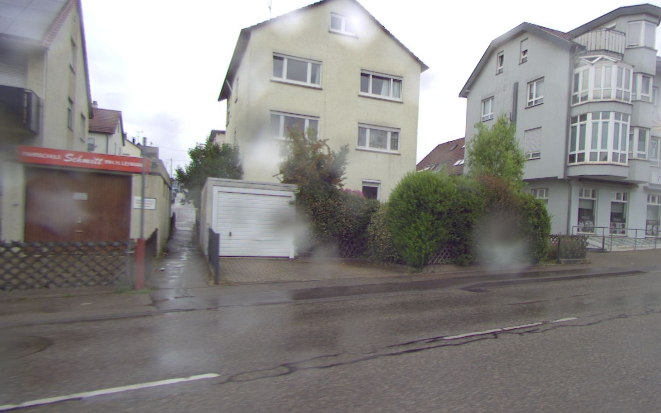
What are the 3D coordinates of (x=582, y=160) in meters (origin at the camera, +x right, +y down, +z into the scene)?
(12.80, -2.27, 21.77)

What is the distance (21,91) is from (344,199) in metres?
11.4

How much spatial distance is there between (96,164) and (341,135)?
1243 cm

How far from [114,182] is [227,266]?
4.29 m

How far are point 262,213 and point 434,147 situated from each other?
182ft

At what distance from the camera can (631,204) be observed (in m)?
24.4

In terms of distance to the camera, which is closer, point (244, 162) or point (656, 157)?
point (244, 162)

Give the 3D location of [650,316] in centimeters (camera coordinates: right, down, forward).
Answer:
(526, 174, 687)

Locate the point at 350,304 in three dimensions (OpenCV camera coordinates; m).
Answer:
(0.70, 3.27, 15.32)

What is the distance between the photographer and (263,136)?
2163cm

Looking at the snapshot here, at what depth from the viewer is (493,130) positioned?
19096mm

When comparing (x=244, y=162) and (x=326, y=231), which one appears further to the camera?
(x=244, y=162)

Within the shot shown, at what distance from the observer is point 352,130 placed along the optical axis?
75.6 ft

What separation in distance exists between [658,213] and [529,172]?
8.43 meters

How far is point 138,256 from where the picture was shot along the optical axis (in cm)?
898

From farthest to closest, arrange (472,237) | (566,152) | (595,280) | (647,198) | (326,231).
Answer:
(647,198) > (566,152) > (326,231) > (472,237) > (595,280)

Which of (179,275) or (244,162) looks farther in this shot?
(244,162)

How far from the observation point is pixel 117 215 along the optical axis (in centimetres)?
1331

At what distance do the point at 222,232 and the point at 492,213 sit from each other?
839cm

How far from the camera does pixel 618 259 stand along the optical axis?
630 inches

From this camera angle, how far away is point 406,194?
12712mm

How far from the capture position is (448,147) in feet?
201

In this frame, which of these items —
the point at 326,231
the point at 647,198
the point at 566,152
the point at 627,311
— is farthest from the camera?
the point at 647,198
